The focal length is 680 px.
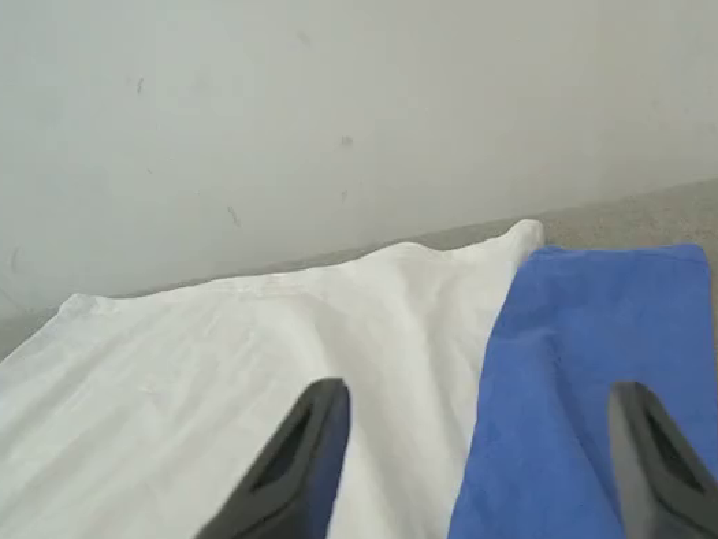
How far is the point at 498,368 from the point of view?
0.300 metres

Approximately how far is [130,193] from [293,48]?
213mm

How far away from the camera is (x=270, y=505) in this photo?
0.083 m

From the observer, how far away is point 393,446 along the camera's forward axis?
27.8cm

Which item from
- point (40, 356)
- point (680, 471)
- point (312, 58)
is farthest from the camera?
point (312, 58)

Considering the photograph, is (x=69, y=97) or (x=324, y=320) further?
(x=69, y=97)

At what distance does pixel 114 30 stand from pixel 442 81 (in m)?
0.273

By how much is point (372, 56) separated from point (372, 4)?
39 millimetres

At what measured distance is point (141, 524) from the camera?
29.1 centimetres

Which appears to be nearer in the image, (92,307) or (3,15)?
(92,307)

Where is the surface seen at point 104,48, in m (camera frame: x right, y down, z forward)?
(-0.206, -0.181, 0.638)

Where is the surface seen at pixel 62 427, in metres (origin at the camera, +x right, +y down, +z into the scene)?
(-0.149, 0.082, 0.365)

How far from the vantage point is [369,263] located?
0.452m

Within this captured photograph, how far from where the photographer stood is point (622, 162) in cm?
60.1

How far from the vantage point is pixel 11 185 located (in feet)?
2.329

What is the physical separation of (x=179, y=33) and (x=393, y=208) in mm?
225

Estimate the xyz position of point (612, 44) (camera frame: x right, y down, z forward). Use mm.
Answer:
(212, -189, 563)

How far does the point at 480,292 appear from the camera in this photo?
372mm

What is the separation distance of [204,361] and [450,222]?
1.078ft

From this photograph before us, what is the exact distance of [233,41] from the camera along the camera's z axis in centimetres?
61.6

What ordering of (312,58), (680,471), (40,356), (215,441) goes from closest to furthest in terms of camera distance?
1. (680,471)
2. (215,441)
3. (40,356)
4. (312,58)

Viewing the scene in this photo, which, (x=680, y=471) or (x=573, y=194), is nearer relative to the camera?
(x=680, y=471)

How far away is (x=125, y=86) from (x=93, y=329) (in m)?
0.261
